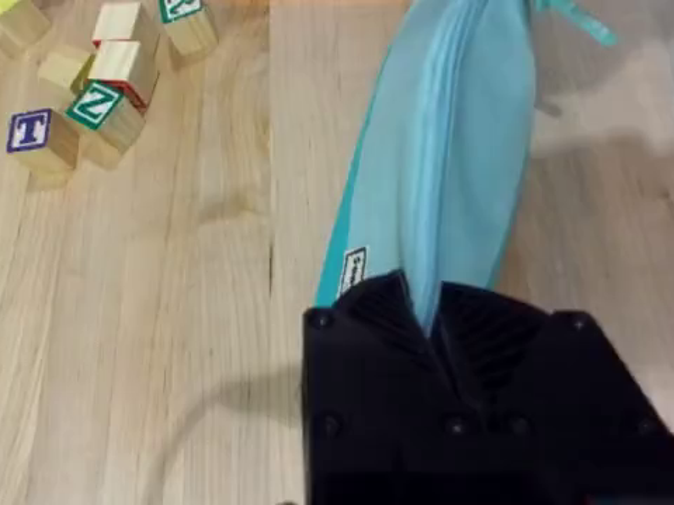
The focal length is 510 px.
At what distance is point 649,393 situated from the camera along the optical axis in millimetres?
250

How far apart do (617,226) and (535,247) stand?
4.2 cm

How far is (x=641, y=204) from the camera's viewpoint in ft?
0.92

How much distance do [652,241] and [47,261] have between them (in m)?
0.34

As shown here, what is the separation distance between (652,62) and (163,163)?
29.5cm

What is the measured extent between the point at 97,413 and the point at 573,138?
1.005 ft

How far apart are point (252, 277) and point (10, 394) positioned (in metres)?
0.16

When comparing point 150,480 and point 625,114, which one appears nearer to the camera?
point 150,480

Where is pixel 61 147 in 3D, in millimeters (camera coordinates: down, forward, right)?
(-67, 315, -177)

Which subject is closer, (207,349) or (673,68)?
(207,349)

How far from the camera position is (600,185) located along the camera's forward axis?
0.29m

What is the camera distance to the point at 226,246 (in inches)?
11.77

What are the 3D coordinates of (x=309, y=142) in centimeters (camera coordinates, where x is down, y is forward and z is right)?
(-6.8, 31.5, -1.7)

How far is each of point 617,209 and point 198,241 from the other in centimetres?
23.0

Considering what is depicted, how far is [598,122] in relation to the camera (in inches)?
11.74

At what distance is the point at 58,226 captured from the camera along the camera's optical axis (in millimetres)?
318

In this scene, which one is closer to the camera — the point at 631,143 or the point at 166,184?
the point at 631,143

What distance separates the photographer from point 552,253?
0.28 meters

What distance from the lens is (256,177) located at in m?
0.31

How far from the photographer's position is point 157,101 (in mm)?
340

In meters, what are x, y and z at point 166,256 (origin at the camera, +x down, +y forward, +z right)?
(0.002, 0.302, -0.103)

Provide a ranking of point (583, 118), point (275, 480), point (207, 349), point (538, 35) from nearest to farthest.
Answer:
point (275, 480), point (207, 349), point (583, 118), point (538, 35)

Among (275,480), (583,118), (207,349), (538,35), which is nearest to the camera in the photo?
(275,480)
